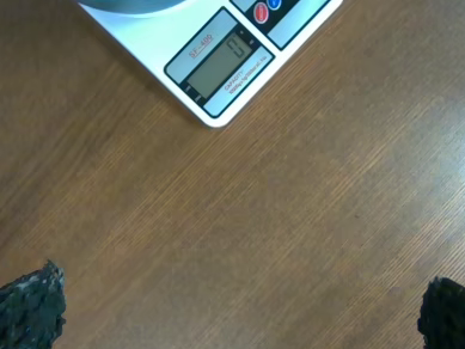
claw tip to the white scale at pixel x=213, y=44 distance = 23.5 cm.
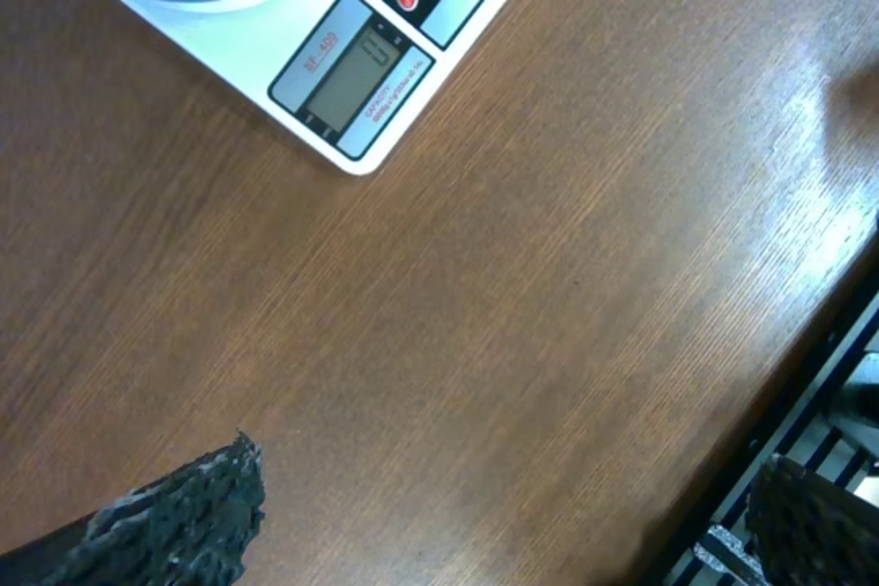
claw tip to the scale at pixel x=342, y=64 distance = 24.3 cm.
